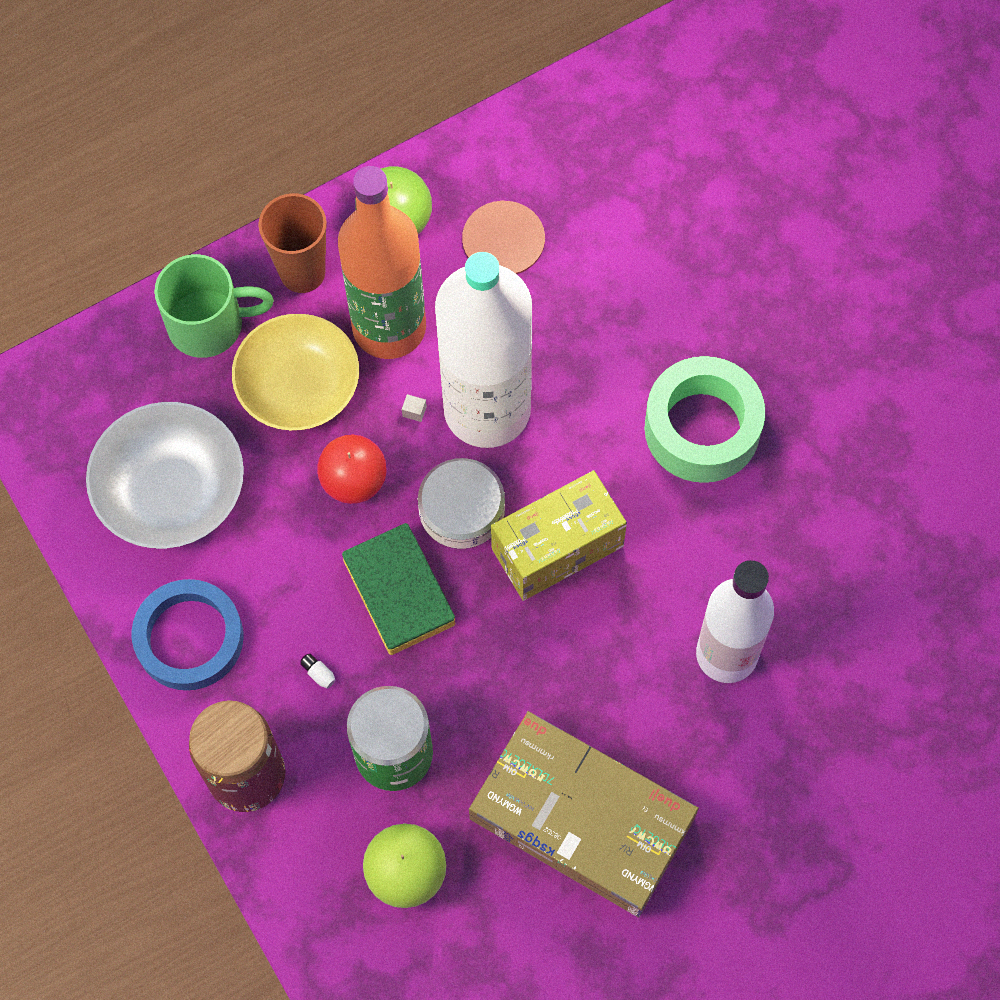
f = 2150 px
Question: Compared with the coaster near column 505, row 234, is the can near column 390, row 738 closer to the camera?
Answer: Yep

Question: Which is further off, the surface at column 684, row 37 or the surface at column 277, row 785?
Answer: surface at column 684, row 37

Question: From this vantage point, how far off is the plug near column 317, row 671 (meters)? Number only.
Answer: 2.05

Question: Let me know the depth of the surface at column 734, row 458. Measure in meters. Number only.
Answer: 2.09

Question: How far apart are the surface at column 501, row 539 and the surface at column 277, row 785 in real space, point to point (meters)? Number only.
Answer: 0.31

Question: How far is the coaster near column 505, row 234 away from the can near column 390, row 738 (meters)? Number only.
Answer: 0.58

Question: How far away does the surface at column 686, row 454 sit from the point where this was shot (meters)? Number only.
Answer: 2.10

